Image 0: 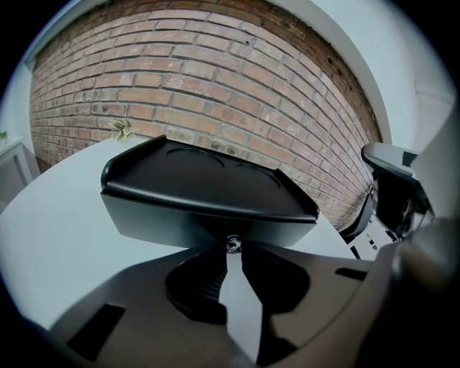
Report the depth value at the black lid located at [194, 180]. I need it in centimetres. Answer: About 11.6 cm.
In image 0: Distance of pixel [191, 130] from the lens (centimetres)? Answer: About 33.9 cm.
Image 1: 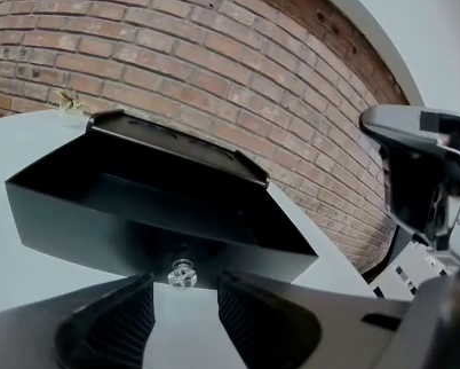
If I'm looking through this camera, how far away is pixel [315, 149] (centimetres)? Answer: About 65.1 cm.
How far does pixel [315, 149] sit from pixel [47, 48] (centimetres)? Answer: About 97.6 cm.
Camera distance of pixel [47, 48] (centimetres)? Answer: About 24.5 cm.
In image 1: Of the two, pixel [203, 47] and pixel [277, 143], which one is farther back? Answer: Pixel [277, 143].
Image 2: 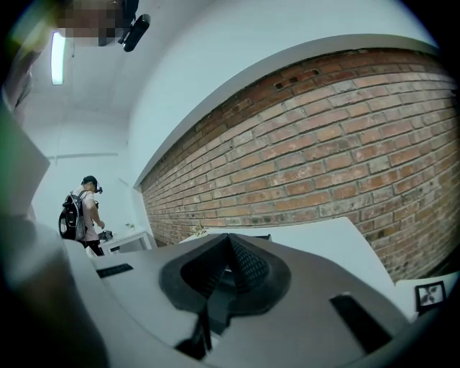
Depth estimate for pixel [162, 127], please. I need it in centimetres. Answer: About 68.7 cm.
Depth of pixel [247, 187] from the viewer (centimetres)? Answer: About 52.2 cm.
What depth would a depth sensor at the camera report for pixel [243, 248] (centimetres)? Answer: About 8.0 cm.
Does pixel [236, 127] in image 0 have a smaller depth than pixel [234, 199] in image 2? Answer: Yep.
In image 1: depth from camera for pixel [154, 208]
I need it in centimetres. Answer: About 16.7 cm.
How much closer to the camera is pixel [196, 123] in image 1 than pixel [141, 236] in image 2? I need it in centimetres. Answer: 47.7 cm.
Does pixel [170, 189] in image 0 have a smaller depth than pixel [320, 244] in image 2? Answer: Yep.
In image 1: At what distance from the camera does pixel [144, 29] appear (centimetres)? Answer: About 33.7 cm.
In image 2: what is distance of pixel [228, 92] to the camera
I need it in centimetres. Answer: About 43.6 cm.
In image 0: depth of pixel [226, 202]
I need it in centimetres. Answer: About 10.6 cm.
